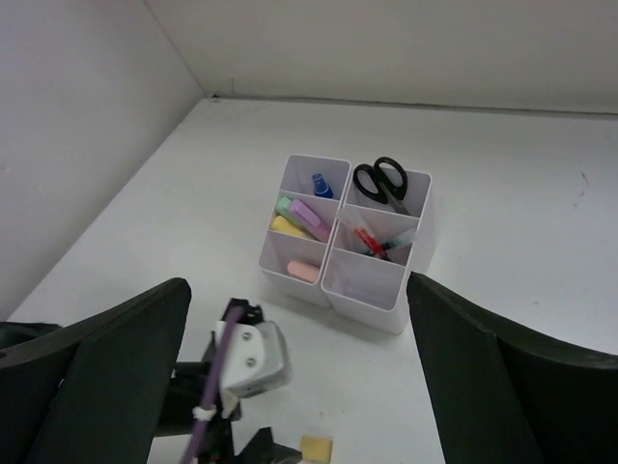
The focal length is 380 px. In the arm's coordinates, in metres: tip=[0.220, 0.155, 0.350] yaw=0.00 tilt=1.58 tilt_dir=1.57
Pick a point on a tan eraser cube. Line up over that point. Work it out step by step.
Tan eraser cube: pixel (316, 449)
Going straight down, the gripper lands at: (406, 452)
Gap right in the image ≈ -0.093 m
Gap up in the image ≈ 0.007 m
Image right, in the arm's axes = (cos(yaw), sin(yaw)) = (cos(0.00), sin(0.00)) = (1.000, 0.000)
Image up, in the arm's axes = (-sin(yaw), cos(yaw)) = (0.000, 1.000)
Move = gap right × image right + gap up × image up = -0.093 × (1.000, 0.000) + 0.007 × (0.000, 1.000) = (-0.093, 0.007) m
New position = tip + move = (0.220, 0.155) + (-0.093, 0.007) = (0.127, 0.162) m
Distance to move = √((-0.093)² + 0.007²) = 0.093 m
Lined up already (within 0.02 m)? 0.093 ≥ 0.02, so no
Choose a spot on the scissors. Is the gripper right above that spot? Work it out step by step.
Scissors: pixel (389, 193)
Going straight down, the gripper lands at: (406, 452)
Gap right in the image ≈ 0.036 m, after correcting for the viewing angle (in raw pixels, the point is left of the landing spot)
Gap up in the image ≈ 0.251 m
Image right, in the arm's axes = (cos(yaw), sin(yaw)) = (cos(0.00), sin(0.00)) = (1.000, 0.000)
Image up, in the arm's axes = (-sin(yaw), cos(yaw)) = (0.000, 1.000)
Move = gap right × image right + gap up × image up = 0.036 × (1.000, 0.000) + 0.251 × (0.000, 1.000) = (0.036, 0.251) m
New position = tip + move = (0.220, 0.155) + (0.036, 0.251) = (0.256, 0.406) m
Distance to move = √(0.036² + 0.251²) = 0.254 m
Lined up (within 0.02 m)? 0.254 ≥ 0.02, so no
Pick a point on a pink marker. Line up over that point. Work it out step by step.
Pink marker: pixel (299, 210)
Going straight down, the gripper lands at: (406, 452)
Gap right in the image ≈ -0.078 m
Gap up in the image ≈ 0.259 m
Image right, in the arm's axes = (cos(yaw), sin(yaw)) = (cos(0.00), sin(0.00)) = (1.000, 0.000)
Image up, in the arm's axes = (-sin(yaw), cos(yaw)) = (0.000, 1.000)
Move = gap right × image right + gap up × image up = -0.078 × (1.000, 0.000) + 0.259 × (0.000, 1.000) = (-0.078, 0.259) m
New position = tip + move = (0.220, 0.155) + (-0.078, 0.259) = (0.142, 0.414) m
Distance to move = √((-0.078)² + 0.259²) = 0.270 m
Lined up already (within 0.02 m)? 0.270 ≥ 0.02, so no
